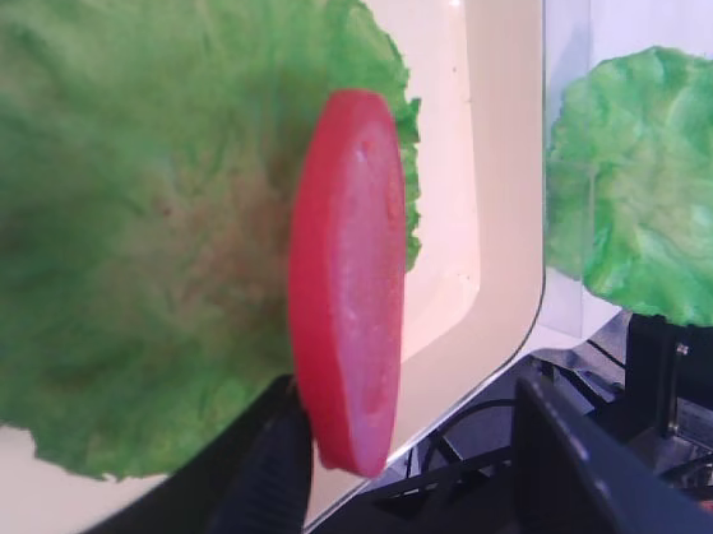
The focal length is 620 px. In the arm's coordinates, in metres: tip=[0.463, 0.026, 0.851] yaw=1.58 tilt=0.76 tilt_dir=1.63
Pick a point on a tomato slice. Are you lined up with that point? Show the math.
Tomato slice: at (347, 278)
Going straight down, the gripper lands at: (379, 380)
Error right in the picture ≈ -0.014 m
Error up in the picture ≈ 0.028 m
Picture right, in the arm's axes = (cos(yaw), sin(yaw)) = (cos(1.58), sin(1.58)) = (-0.009, 1.000)
Picture up, in the arm's axes = (-sin(yaw), cos(yaw)) = (-1.000, -0.009)
Move = error right · picture right + error up · picture up = -0.014 · (-0.009, 1.000) + 0.028 · (-1.000, -0.009) = (-0.028, -0.014) m
Goal = tip + move = (0.463, 0.026) + (-0.028, -0.014) = (0.435, 0.012) m
Distance to move = √((-0.028)² + (-0.014)²) = 0.031 m
Lined up (within 0.02 m)? 0.031 ≥ 0.02, so no
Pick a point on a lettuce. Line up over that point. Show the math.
Lettuce: at (142, 208)
Going straight down, the gripper lands at: (379, 380)
Error right in the picture ≈ -0.028 m
Error up in the picture ≈ 0.034 m
Picture right, in the arm's axes = (cos(yaw), sin(yaw)) = (cos(1.58), sin(1.58)) = (-0.009, 1.000)
Picture up, in the arm's axes = (-sin(yaw), cos(yaw)) = (-1.000, -0.009)
Move = error right · picture right + error up · picture up = -0.028 · (-0.009, 1.000) + 0.034 · (-1.000, -0.009) = (-0.034, -0.028) m
Goal = tip + move = (0.463, 0.026) + (-0.034, -0.028) = (0.429, -0.002) m
Distance to move = √((-0.034)² + (-0.028)²) = 0.044 m
Lined up already (within 0.02 m)? 0.044 ≥ 0.02, so no
